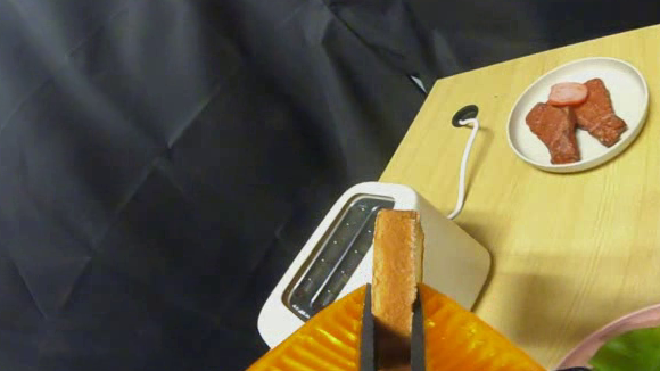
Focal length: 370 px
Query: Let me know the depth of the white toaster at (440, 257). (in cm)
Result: Depth: 31.9 centimeters.
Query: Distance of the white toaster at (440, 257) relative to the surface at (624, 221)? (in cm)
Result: Roughly 18.8 centimeters in a straight line.
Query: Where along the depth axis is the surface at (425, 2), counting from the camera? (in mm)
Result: I'd say 782 millimeters.
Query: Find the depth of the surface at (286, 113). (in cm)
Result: The surface at (286, 113) sits about 102.5 centimeters away.
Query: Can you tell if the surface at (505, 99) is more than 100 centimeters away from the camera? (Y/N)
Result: N.
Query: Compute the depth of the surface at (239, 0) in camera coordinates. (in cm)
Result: 95.9 centimeters.
